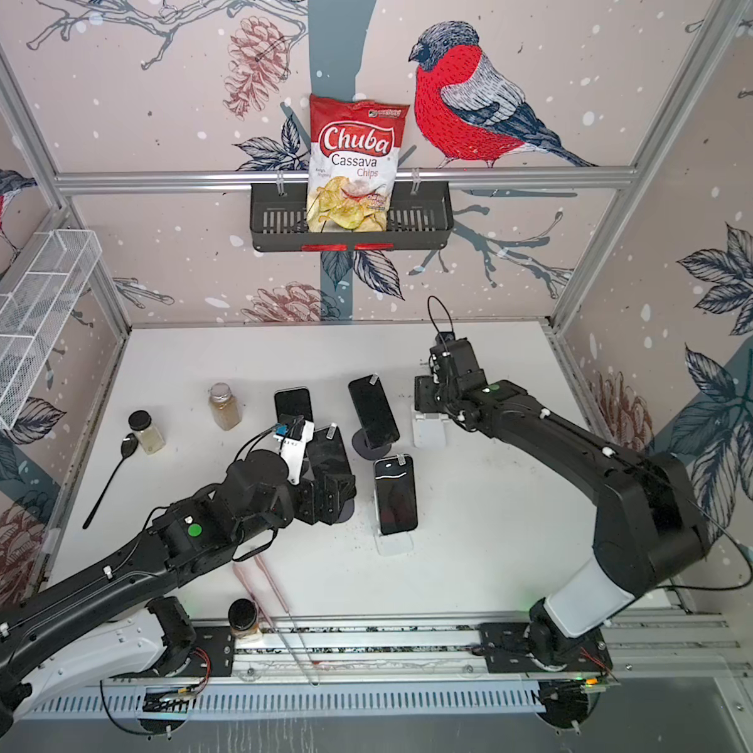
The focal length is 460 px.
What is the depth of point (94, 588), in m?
0.46
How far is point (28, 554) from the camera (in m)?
0.88
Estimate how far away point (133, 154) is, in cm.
92.8
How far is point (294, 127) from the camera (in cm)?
90.3
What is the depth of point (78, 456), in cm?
104.1
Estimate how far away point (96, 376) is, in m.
1.17
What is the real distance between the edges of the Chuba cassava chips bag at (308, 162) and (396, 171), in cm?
16.7
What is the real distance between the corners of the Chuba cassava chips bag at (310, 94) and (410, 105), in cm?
18.5
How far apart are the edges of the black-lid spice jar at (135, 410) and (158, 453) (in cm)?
10.9
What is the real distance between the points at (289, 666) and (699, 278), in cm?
95.7
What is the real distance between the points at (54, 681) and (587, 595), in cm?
63.2
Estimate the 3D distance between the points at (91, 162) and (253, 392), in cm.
59.3
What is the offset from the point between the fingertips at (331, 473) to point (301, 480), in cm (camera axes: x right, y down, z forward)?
-4.5, -1.2, -9.2
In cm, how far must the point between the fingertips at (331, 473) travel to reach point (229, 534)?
22.6
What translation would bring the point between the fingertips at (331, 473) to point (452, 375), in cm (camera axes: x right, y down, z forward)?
18.9, -15.7, -1.3
